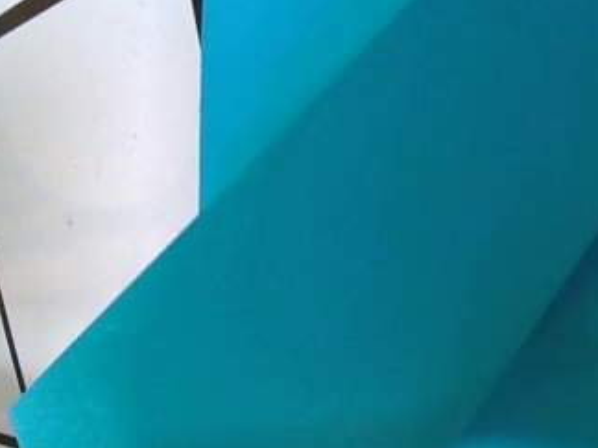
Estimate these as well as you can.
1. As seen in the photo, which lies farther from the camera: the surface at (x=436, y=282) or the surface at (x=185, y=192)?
The surface at (x=185, y=192) is the farther one.
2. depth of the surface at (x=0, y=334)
19.3 centimeters from the camera.
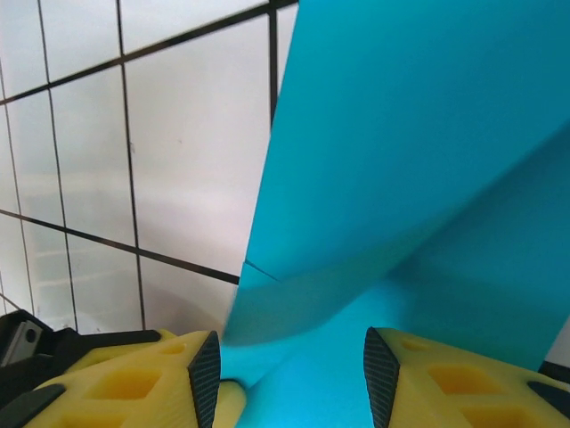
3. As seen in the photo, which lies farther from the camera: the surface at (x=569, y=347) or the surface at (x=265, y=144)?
The surface at (x=265, y=144) is the farther one.
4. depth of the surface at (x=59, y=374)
13.1 centimeters from the camera.
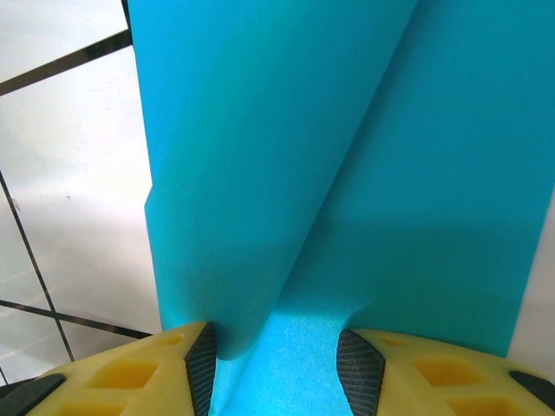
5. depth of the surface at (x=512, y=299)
6.5 centimeters from the camera.
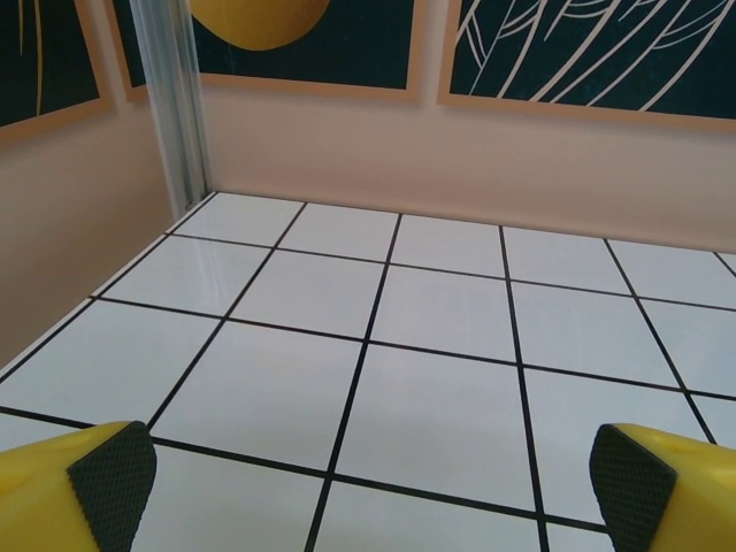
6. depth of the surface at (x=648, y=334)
32.2 centimeters from the camera.
